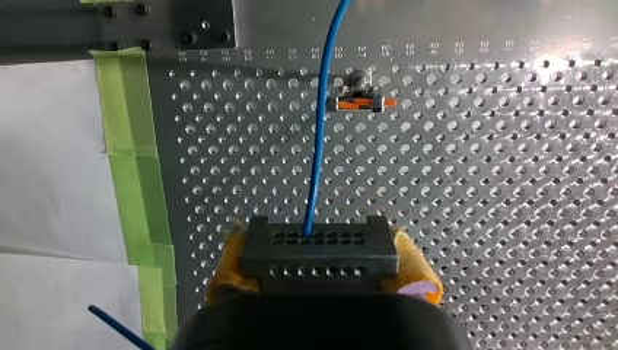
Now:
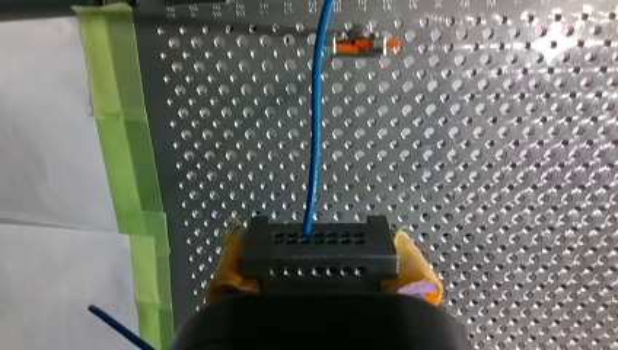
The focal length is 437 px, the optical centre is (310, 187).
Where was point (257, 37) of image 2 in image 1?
[263, 80]
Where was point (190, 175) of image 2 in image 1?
[198, 209]
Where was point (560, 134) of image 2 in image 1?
[551, 173]
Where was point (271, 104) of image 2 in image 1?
[276, 142]
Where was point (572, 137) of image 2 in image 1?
[562, 176]
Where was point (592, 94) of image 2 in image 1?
[581, 135]
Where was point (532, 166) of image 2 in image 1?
[525, 203]
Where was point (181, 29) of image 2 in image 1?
[192, 73]
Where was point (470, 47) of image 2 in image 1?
[464, 91]
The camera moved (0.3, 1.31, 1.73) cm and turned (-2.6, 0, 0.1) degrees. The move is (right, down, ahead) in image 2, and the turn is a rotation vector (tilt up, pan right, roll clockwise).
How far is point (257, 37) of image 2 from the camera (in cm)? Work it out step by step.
In image 1: (263, 80)
Lens distortion: small
Without the rotation = (263, 80) rotated by (2.6, 0, -0.1) degrees = (262, 59)
Parallax in y = 59 - 37 = 22 px
Pixels from centre = 59 - 187 = -128 px
Depth = (focal length × move down - pixels from centre × move ahead) / parallax = (437 × 1.31 - (-128) × 1.73) / 22 = (572.47 - (-221.44)) / 22 = 793.91 / 22 = 36.1 cm
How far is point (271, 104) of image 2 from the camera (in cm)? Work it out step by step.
In image 1: (276, 142)
Lens distortion: small
Without the rotation = (276, 142) rotated by (2.6, 0, -0.1) degrees = (276, 122)
Parallax in y = 122 - 104 = 18 px
Pixels from centre = 122 - 187 = -65 px
Depth = (focal length × move down - pixels from centre × move ahead) / parallax = (437 × 1.31 - (-65) × 1.73) / 18 = (572.47 - (-112.45)) / 18 = 684.92 / 18 = 38.1 cm
